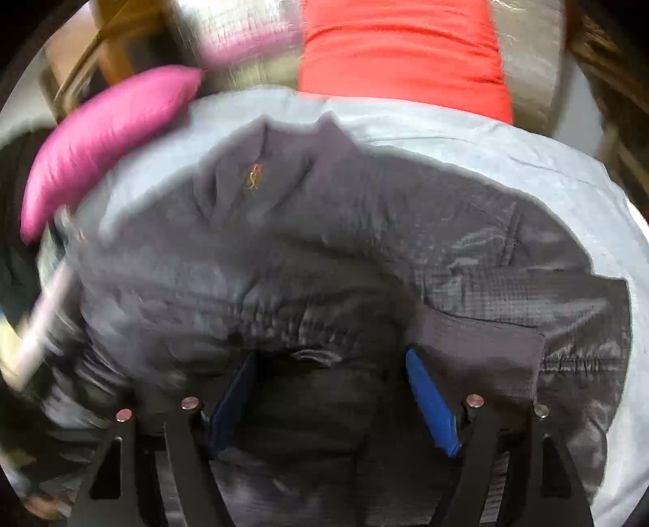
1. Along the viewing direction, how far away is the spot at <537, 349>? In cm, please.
9.9 cm, roughly.
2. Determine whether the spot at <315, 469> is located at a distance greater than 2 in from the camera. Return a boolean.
True
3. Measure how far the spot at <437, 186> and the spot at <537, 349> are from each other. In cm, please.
Somewhere around 12.6 cm.
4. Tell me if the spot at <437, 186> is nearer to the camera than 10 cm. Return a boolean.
False
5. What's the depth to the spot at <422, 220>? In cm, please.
Looks like 14.5 cm.
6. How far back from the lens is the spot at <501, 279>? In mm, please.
That's 121 mm.
